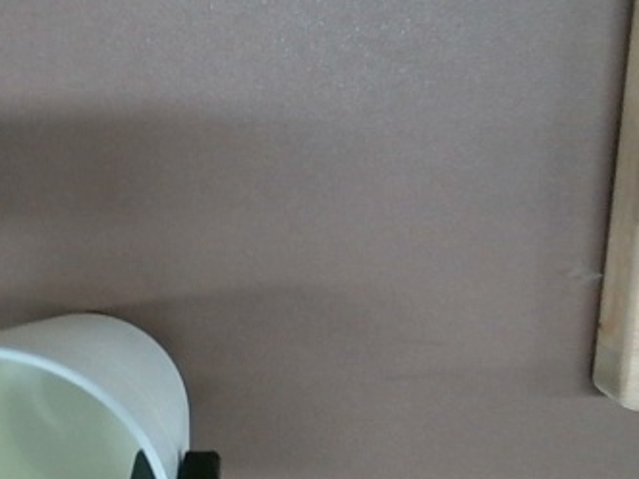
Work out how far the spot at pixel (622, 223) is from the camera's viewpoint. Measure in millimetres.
Roughly 216 mm.
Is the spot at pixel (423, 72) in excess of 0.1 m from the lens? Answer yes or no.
yes
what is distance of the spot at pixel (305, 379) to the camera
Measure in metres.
It's about 0.214 m away.
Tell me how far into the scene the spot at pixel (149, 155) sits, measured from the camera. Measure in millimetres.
Around 193 mm.
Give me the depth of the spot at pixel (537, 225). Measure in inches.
It's about 8.5 in away.
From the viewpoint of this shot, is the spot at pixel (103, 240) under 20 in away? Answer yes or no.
yes
